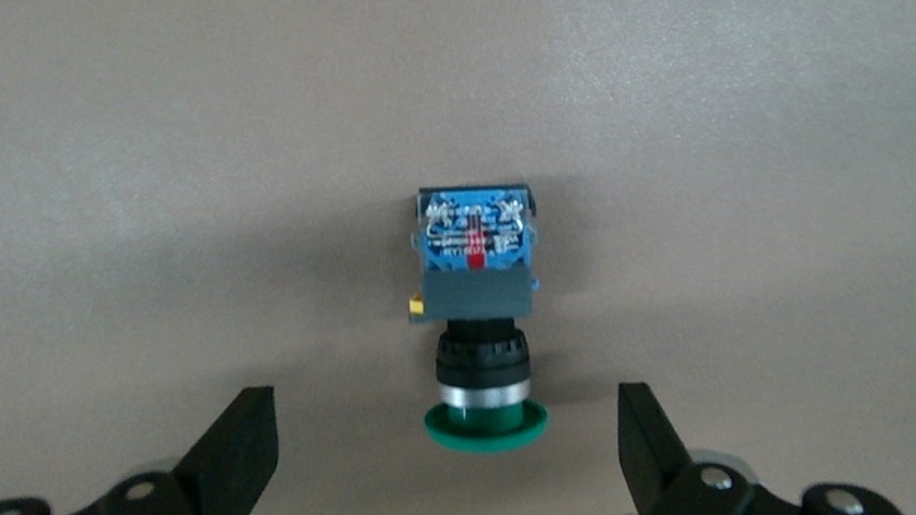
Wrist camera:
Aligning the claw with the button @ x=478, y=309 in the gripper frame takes 0.01 m to the right and 0.02 m up.
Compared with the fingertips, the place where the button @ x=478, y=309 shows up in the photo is higher.
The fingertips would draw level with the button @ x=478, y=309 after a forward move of 0.01 m.
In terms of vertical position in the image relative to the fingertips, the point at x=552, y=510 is further down.
